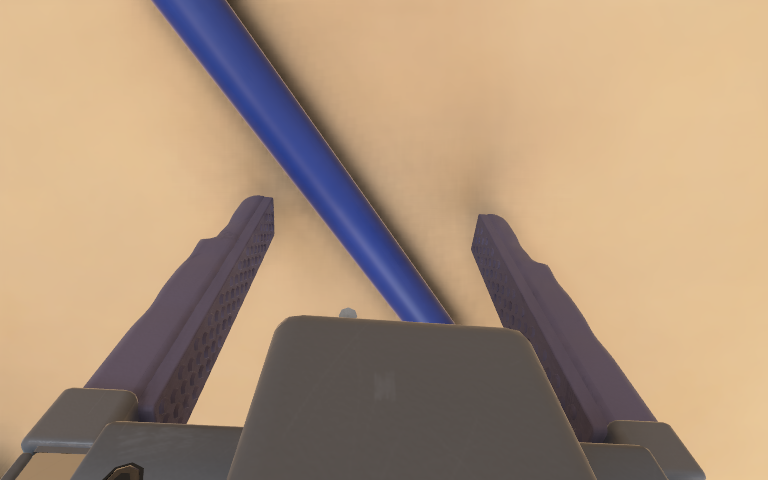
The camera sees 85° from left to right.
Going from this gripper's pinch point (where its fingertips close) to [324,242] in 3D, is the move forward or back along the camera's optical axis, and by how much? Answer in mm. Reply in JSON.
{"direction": "forward", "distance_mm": 23}

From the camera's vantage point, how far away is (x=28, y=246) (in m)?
0.189

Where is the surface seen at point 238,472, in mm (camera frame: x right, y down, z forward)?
(-11, 18, 33)

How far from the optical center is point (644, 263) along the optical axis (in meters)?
0.199

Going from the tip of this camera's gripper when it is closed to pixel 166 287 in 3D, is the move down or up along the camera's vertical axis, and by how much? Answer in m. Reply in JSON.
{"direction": "down", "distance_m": 0.018}

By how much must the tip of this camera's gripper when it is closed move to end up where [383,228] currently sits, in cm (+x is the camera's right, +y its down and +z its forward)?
(0.3, 0.2, 0.6)

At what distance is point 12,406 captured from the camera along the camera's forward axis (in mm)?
236

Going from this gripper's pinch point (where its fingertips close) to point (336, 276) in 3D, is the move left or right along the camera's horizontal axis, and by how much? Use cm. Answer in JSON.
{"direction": "left", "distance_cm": 1.9}

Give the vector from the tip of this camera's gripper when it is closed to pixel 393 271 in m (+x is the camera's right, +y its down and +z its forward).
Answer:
(0.007, 0.020, 0.008)

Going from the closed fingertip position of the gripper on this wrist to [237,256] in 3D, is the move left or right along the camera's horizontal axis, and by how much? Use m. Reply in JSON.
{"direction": "left", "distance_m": 0.039}

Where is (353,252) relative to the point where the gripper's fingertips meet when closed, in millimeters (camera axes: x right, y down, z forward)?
(-9, 12, 5)

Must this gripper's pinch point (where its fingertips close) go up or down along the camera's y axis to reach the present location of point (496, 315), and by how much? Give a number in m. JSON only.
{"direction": "down", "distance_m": 0.045}

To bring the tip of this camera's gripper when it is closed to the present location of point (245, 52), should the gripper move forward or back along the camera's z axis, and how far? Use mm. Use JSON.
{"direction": "back", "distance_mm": 30}

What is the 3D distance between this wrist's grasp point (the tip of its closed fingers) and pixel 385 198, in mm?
18

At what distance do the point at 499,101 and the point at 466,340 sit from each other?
0.137 metres

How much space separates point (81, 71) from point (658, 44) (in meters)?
0.215

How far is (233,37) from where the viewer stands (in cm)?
13.6

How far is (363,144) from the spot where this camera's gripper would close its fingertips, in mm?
33

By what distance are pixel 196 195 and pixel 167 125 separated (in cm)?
3.0

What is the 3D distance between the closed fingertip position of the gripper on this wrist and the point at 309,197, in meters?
0.028
